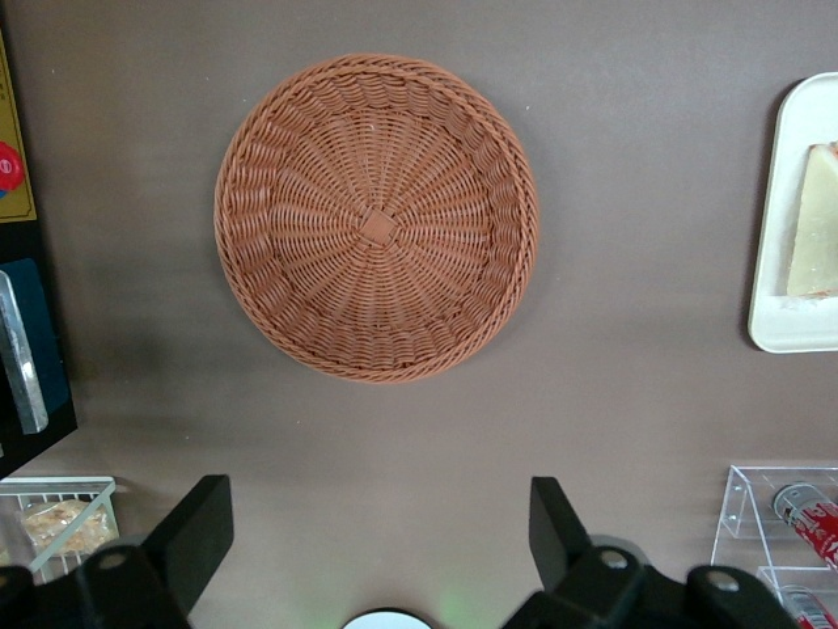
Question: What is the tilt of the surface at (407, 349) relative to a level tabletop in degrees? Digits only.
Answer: 50

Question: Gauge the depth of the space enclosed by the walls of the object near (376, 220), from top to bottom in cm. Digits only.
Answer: 5

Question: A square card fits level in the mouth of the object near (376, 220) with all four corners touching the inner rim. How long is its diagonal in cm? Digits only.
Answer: 27

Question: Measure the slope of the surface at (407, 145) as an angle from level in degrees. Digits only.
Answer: 4

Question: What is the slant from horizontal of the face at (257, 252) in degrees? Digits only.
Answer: 52

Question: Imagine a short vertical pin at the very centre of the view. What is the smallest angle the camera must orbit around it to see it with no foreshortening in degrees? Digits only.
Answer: 73

